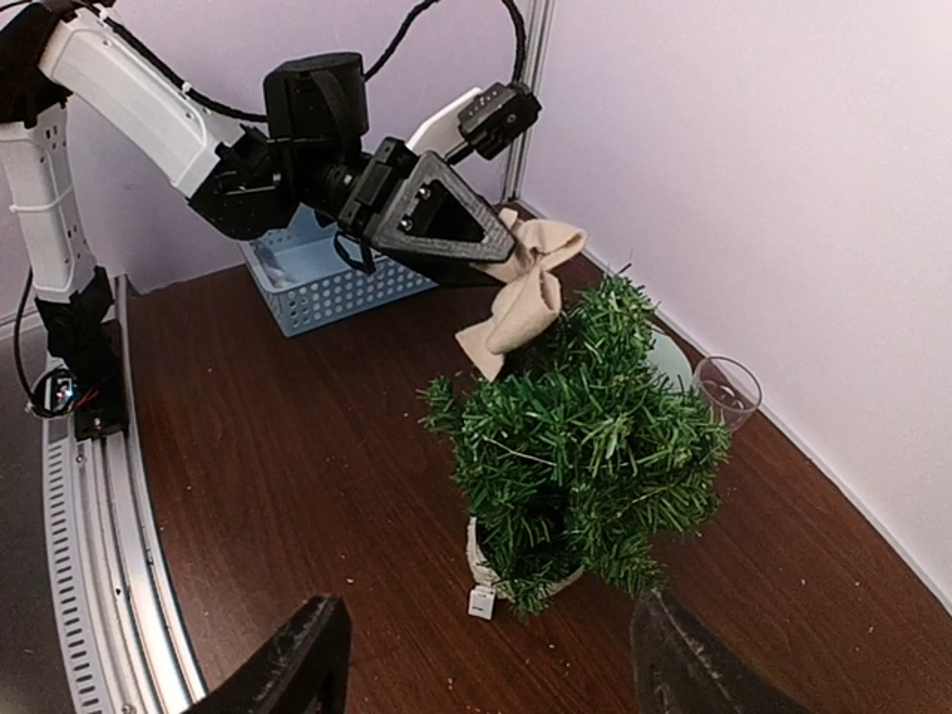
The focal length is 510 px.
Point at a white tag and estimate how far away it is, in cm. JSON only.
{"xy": [484, 613], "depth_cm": 37.0}
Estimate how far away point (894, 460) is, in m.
0.48
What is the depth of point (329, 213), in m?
0.34
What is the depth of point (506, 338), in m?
0.27
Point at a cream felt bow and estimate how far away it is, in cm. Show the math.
Location: (527, 305)
Opposite edges: (487, 378), (544, 220)
Size in the image = √((544 - 487)² + (378 - 220)²) = 168 px
Physical size ≈ 9.6 cm
Distance = focal length · physical size / size in the image = 510 · 9.6 / 168 = 29.1 cm
